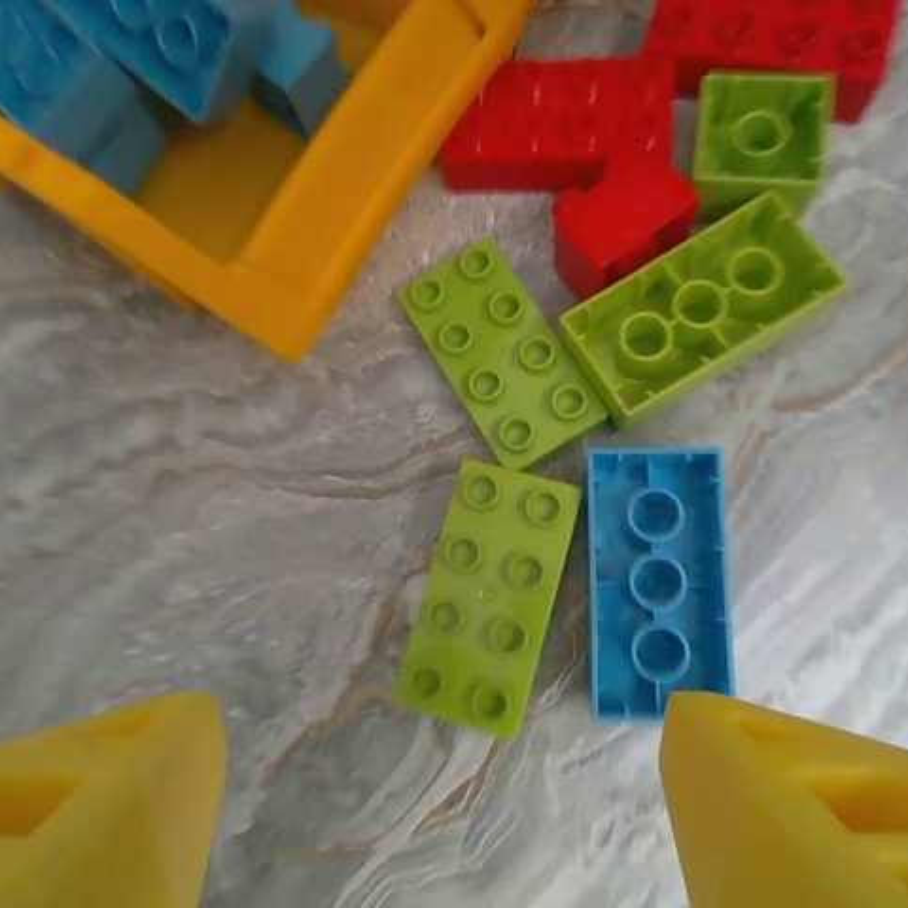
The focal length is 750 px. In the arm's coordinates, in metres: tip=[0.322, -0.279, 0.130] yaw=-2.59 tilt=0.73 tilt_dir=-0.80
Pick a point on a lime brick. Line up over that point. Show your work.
Lime brick: at (488, 594)
Where the gripper would land: (512, 695)
Offset right in the image ≈ -0.005 m
Offset up in the image ≈ 0.023 m
Image right, in the arm's axes = (cos(yaw), sin(yaw)) = (cos(-2.59), sin(-2.59)) = (-0.852, -0.524)
Image up, in the arm's axes = (-sin(yaw), cos(yaw)) = (0.524, -0.852)
Move = offset right · image right + offset up · image up = -0.005 · (-0.852, -0.524) + 0.023 · (0.524, -0.852) = (0.016, -0.017) m
New position = tip + move = (0.322, -0.279) + (0.016, -0.017) = (0.338, -0.296) m
Distance to move = √(0.016² + (-0.017)²) = 0.023 m
Lined up before the move (within 0.02 m)? 0.023 ≥ 0.02, so no
